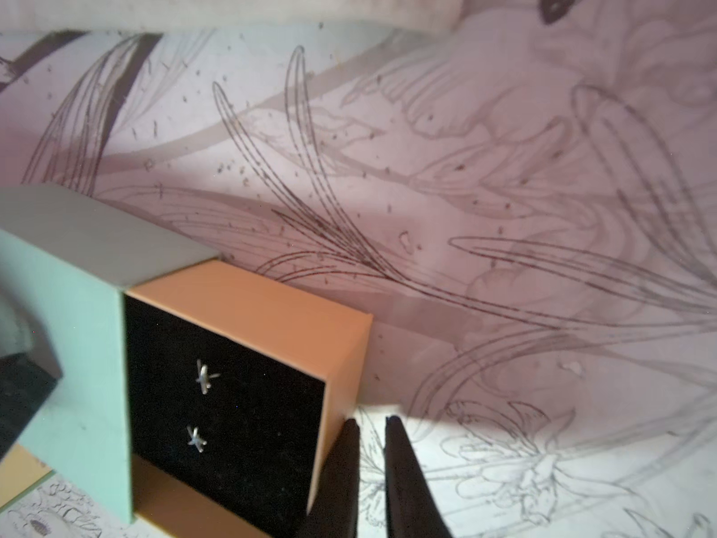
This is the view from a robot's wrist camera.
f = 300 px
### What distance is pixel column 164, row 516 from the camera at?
Maybe 11.3 centimeters.

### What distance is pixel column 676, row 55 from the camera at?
Maybe 5.7 centimeters.

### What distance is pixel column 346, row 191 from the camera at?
Maybe 9.0 centimeters.

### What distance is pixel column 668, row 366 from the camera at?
Maybe 7.2 centimeters.

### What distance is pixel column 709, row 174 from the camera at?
Maybe 6.0 centimeters.

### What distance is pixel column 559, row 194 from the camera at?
Maybe 7.0 centimeters.

